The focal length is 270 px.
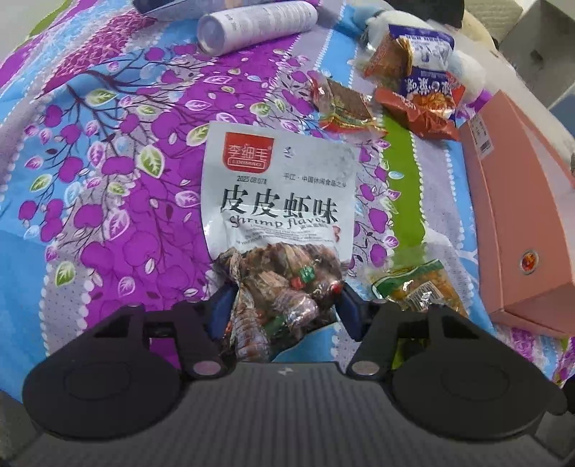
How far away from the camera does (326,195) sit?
18.7 centimetres

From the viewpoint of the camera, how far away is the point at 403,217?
0.771 ft

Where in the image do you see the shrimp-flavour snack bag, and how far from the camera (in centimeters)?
[276,200], 17.9 centimeters

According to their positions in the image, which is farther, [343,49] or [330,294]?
[343,49]

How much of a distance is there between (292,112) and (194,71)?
11.7cm

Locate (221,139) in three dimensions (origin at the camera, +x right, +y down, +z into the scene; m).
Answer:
(-0.042, -0.055, 0.162)

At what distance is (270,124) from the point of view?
23.3 centimetres

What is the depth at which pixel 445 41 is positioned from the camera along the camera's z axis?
279 mm

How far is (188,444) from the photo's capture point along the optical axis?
0.034m

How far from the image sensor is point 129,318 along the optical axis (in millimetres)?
78

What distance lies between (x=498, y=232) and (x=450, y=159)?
121mm

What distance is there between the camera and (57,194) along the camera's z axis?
14.6 centimetres

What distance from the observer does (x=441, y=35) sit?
279mm

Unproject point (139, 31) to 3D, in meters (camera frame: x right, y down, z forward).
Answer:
(-0.189, -0.248, 0.237)

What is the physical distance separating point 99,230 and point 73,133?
0.316 feet

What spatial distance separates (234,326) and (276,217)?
0.078m

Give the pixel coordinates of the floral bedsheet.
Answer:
(107, 161)

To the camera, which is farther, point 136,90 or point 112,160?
point 136,90

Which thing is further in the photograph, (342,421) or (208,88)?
(208,88)
